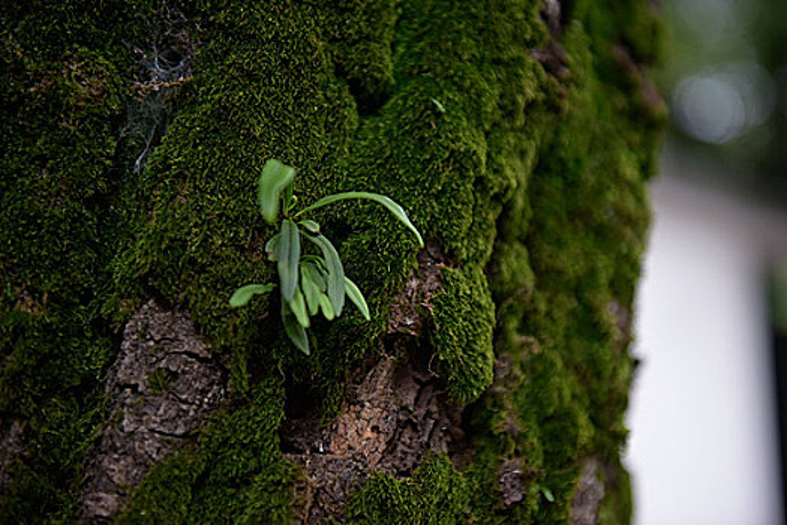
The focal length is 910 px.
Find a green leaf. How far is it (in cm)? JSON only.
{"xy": [372, 198], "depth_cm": 32.4}
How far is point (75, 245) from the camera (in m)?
0.33
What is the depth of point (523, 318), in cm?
39.6
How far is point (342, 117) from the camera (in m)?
0.35
